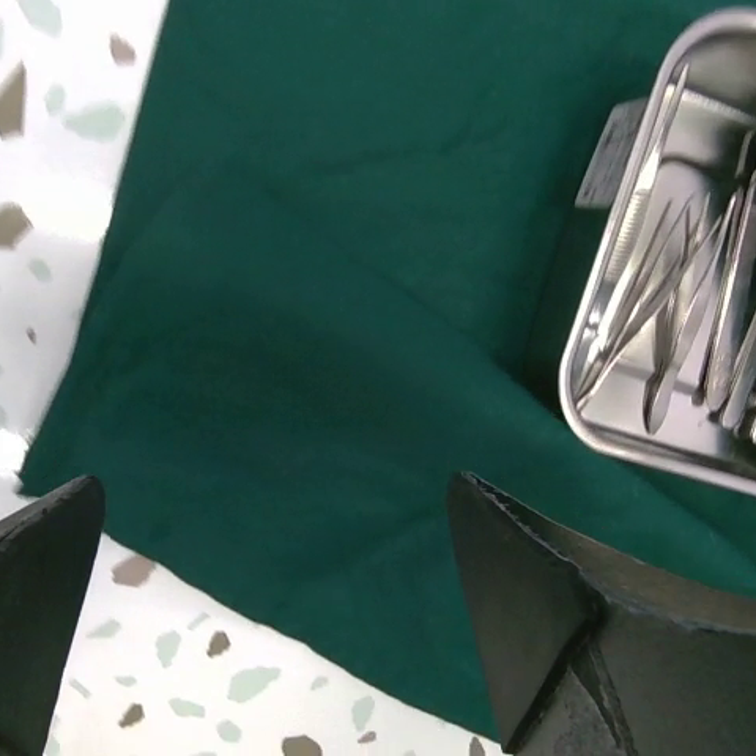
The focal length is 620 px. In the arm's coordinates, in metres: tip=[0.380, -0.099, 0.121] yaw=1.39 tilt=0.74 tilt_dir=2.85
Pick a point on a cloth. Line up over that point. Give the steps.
Cloth: at (353, 174)
Spot straight below the gripper: (260, 416)
Error right in the image ≈ 0.037 m
Error up in the image ≈ 0.097 m
Image right, in the arm's axes = (cos(yaw), sin(yaw)) = (cos(1.39), sin(1.39)) = (0.180, 0.984)
Image up, in the arm's axes = (-sin(yaw), cos(yaw)) = (-0.984, 0.180)
Move = error right * image right + error up * image up = 0.037 * (0.180, 0.984) + 0.097 * (-0.984, 0.180) = (-0.089, 0.054) m
New position = tip + move = (0.380, -0.099) + (-0.089, 0.054) = (0.291, -0.045) m
Distance to move = sqrt((-0.089)^2 + 0.054^2) = 0.104 m
Lined up before moving (within 0.02 m)? 0.104 >= 0.02, so no
